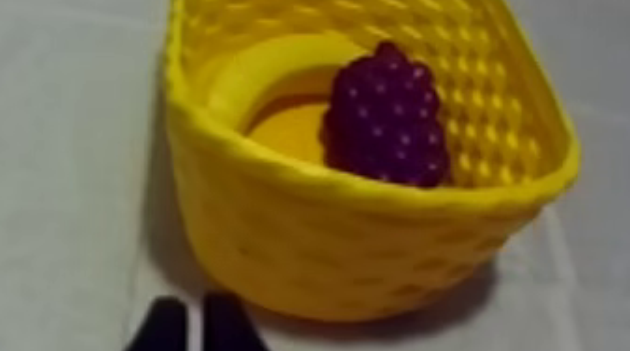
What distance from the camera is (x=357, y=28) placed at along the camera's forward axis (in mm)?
441

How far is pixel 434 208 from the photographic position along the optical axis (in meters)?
0.25

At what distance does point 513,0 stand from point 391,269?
39.6 cm

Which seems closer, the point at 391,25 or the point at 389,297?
the point at 389,297

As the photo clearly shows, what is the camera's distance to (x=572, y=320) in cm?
36.2

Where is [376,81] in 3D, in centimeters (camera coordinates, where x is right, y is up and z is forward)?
(3.3, 5.0, 38.3)

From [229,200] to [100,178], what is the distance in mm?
118

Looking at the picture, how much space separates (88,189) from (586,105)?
14.18 inches

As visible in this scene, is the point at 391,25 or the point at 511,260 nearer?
the point at 511,260

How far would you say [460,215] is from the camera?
256 mm

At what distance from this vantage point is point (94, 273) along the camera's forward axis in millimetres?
309

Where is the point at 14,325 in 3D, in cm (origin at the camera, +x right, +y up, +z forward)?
(-12.4, -6.4, 27.9)

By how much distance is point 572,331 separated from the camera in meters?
0.36

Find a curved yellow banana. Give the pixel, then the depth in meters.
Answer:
(277, 81), 0.392 meters

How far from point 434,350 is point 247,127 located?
6.16 inches

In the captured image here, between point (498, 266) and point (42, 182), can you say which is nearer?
point (42, 182)

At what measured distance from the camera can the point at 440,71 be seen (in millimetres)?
420

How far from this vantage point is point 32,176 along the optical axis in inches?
13.24
